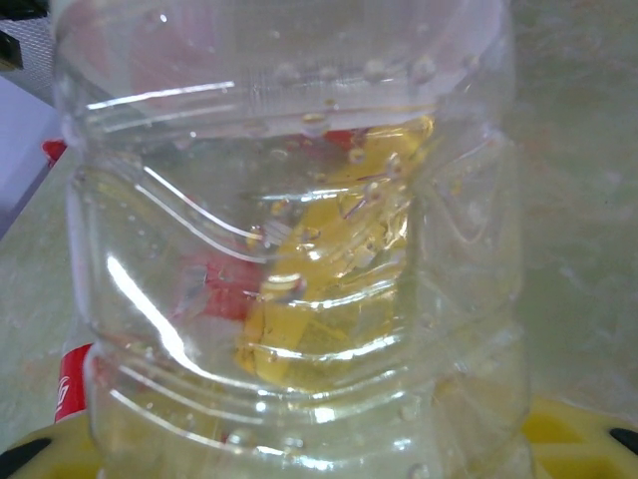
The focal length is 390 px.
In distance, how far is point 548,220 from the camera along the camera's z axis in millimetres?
226

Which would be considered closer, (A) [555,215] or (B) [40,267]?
(A) [555,215]

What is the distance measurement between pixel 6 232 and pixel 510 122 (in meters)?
0.716

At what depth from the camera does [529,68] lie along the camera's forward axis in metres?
0.274

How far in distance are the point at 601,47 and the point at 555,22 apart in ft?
0.138

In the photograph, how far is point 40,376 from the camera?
377 millimetres

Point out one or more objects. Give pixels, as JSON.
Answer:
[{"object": "clear bottle", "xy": [289, 249]}]

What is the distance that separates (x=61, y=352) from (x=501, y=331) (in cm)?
39.7

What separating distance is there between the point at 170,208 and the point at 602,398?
1.330 ft

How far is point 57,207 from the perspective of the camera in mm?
512

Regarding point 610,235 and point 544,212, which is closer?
point 610,235

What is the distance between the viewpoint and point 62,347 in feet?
1.247

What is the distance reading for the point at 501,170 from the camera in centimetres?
25.3

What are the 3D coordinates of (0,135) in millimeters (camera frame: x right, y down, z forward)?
(-478, -156, 571)

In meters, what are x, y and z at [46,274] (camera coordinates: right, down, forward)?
(-0.324, 0.041, 0.451)

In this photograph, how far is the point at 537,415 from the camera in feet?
0.230

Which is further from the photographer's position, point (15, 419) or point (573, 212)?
point (15, 419)

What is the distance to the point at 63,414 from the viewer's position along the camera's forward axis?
0.252 m
